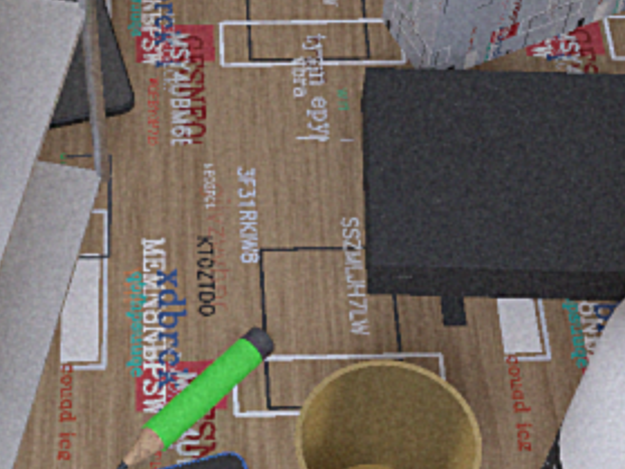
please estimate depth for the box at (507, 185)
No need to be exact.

Close to 89 cm.

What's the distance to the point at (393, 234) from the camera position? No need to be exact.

About 86 cm.

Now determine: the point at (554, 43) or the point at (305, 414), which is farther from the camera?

It would be the point at (554, 43).

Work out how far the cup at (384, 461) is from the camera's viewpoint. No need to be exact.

80 cm from the camera.

